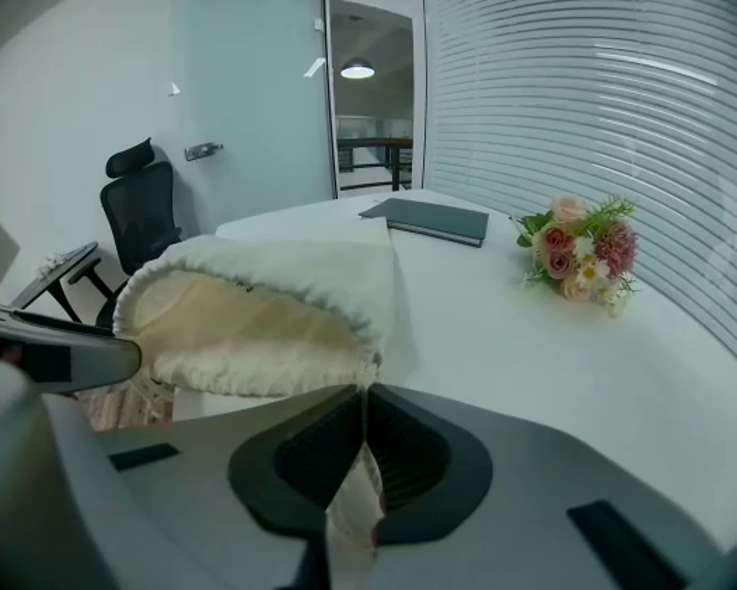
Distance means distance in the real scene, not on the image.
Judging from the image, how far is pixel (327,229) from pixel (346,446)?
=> Just about 321mm.
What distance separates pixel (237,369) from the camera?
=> 137mm from the camera.
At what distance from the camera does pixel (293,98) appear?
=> 939mm.
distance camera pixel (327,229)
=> Pixel (327,229) sits about 345mm away.
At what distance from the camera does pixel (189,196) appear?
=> Roughly 981mm from the viewpoint.
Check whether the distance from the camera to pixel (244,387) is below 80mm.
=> no
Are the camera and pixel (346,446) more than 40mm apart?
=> yes
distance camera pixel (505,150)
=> It's 370mm away.
